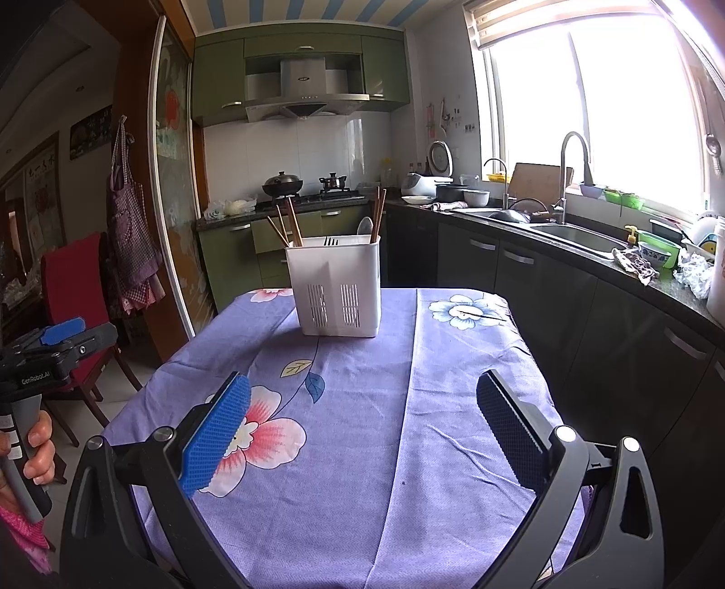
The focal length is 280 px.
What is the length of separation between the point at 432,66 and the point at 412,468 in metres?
2.470

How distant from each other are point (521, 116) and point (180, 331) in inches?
94.19

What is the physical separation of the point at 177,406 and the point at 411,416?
32.1 centimetres

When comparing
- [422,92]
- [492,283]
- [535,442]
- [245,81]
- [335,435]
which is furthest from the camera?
[422,92]

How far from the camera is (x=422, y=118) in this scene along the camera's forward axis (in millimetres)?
1920

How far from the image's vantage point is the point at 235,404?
97mm

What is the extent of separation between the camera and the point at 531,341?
0.807 meters

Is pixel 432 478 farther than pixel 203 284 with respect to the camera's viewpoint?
No

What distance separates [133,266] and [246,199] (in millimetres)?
1168

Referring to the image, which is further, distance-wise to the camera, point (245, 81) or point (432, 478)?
point (245, 81)

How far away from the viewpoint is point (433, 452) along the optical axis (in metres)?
0.251

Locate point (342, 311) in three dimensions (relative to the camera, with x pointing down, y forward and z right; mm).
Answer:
(21, 446, -28)

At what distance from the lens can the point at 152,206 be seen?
3.437 feet

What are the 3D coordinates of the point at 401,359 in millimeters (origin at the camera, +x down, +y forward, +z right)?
(89, 400, 61)

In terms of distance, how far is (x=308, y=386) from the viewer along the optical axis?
361 mm

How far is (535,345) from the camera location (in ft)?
2.598

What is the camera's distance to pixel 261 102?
1.539 m

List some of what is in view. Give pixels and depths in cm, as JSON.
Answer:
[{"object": "sink", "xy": [567, 231], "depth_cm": 94.1}]
